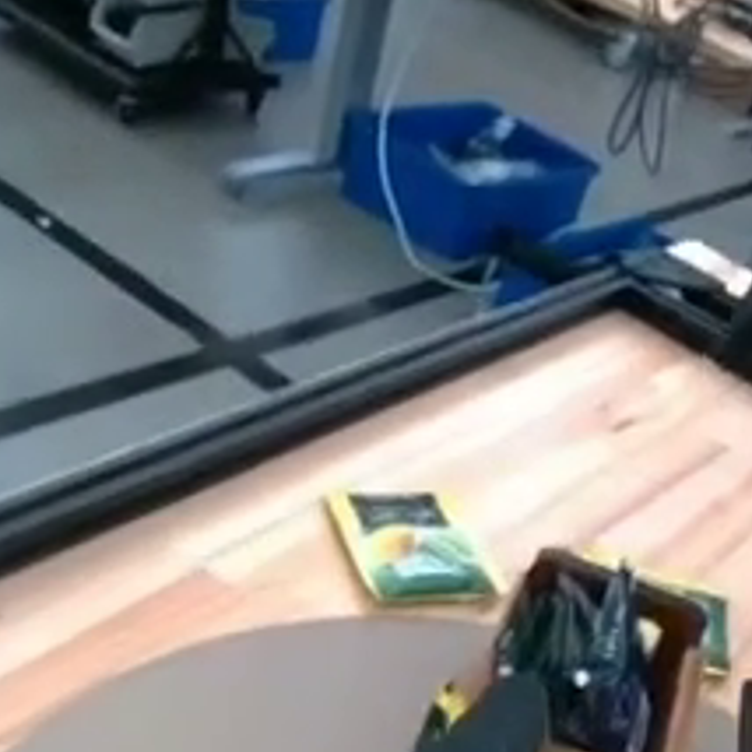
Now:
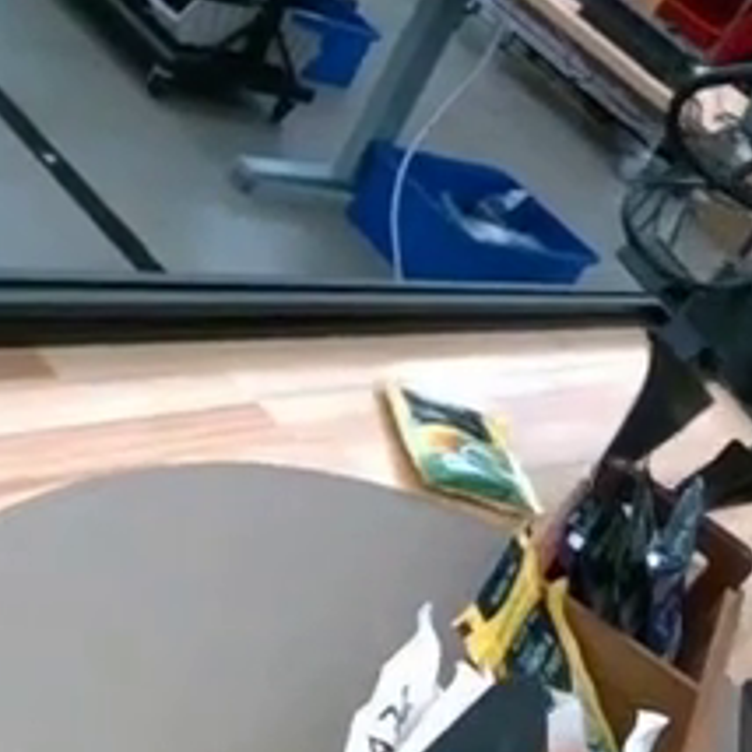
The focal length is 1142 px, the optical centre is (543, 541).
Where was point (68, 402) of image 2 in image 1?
[13, 641]
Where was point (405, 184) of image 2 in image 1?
[389, 147]
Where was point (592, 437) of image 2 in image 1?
[559, 472]
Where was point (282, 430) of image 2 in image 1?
[231, 591]
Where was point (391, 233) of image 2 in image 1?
[388, 203]
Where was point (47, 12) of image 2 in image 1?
[5, 71]
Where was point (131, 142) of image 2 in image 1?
[117, 180]
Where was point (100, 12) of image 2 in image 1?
[54, 56]
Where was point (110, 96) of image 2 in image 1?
[86, 139]
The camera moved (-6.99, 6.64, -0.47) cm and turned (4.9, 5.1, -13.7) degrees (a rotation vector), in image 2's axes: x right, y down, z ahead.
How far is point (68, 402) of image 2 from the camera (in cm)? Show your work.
Same point in image 1: (13, 641)
Lens distortion: small
Corrected for the turn = (13, 641) rotated by (-4.9, -5.1, 13.7) degrees = (-141, 598)
Disparity in x = -141 − 68 = -209 px
Pixels from centre = -141 − 543 = -684 px
Depth = (focal length × move right − pixels from centre × move ahead) / disparity = (1142 × (-6.99) − (-684) × (-0.47)) / (-209) = (-7982.58 − 321.48) / (-209) = -8304.06 / (-209) = 39.7 cm
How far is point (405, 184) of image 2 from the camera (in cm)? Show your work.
Same point in image 1: (389, 147)
Lens distortion: small
Corrected for the turn = (389, 147) rotated by (-4.9, -5.1, 13.7) degrees = (376, 212)
Disparity in x = 376 − 405 = -29 px
Pixels from centre = 376 − 543 = -167 px
Depth = (focal length × move right − pixels from centre × move ahead) / disparity = (1142 × (-6.99) − (-167) × (-0.47)) / (-29) = (-7982.58 − 78.49) / (-29) = -8061.07 / (-29) = 278.0 cm
